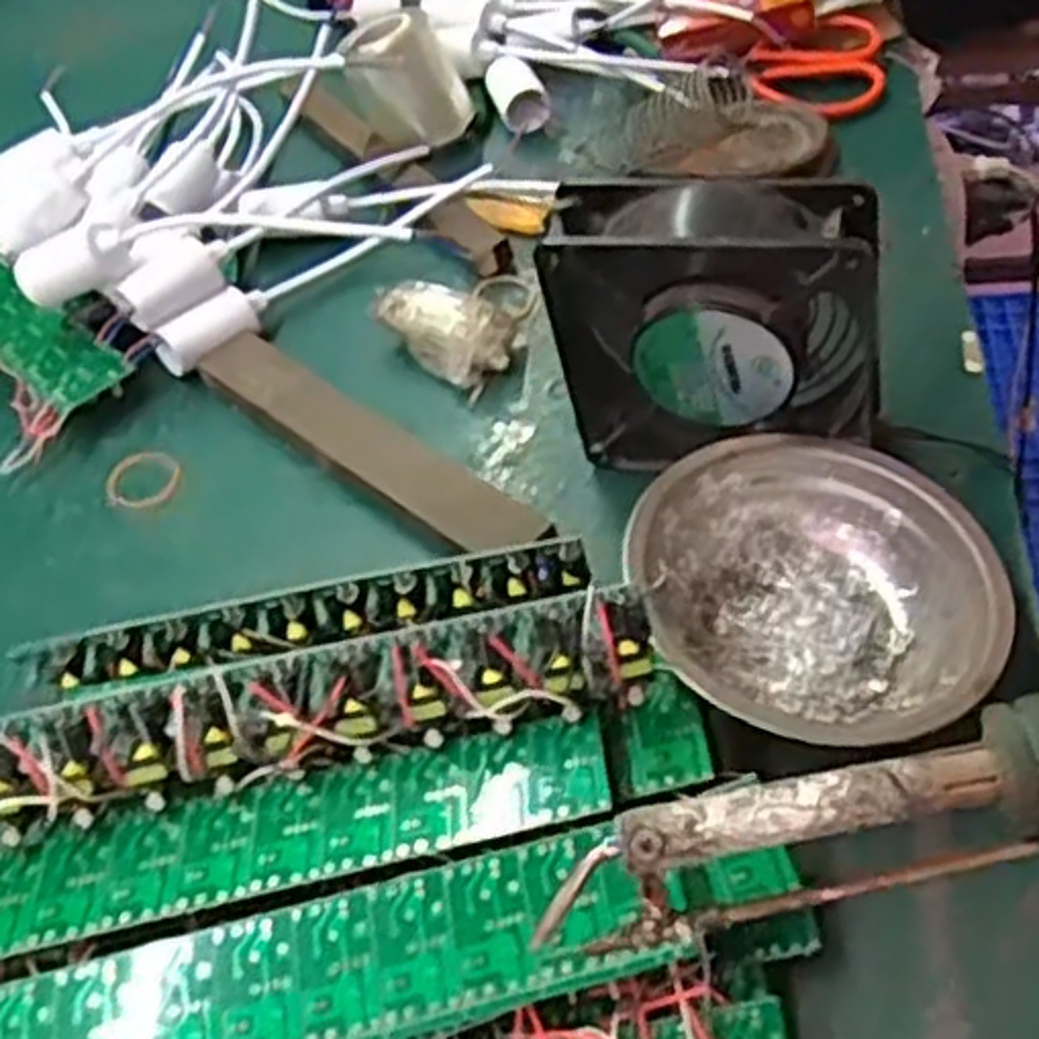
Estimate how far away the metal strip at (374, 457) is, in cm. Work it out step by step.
Endpoints: (213, 351), (518, 547)
Physical size ≈ 15.5 cm
Size in pixels = √((518 - 213)² + (547 - 351)²) = 363 px
Focal length ≈ 1220 px
Distance from the camera = focal length · physical size / size in pixels = 1220 · 15.5 / 363 = 52.1 cm
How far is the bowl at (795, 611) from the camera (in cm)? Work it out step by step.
Endpoints: (628, 587), (1012, 587)
Physical size ≈ 13.3 cm
Size in pixels = 1012 - 628 = 384 px
Distance from the camera = focal length · physical size / size in pixels = 1220 · 13.3 / 384 = 42.3 cm
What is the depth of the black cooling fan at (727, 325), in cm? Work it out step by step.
Endpoints: (546, 317), (878, 317)
Physical size ≈ 12.7 cm
Size in pixels = 878 - 546 = 332 px
Distance from the camera = focal length · physical size / size in pixels = 1220 · 12.7 / 332 = 46.7 cm
